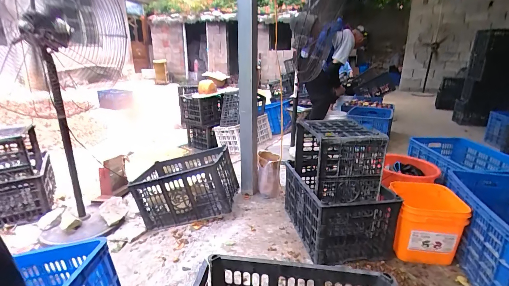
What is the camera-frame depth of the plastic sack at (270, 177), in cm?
164.1
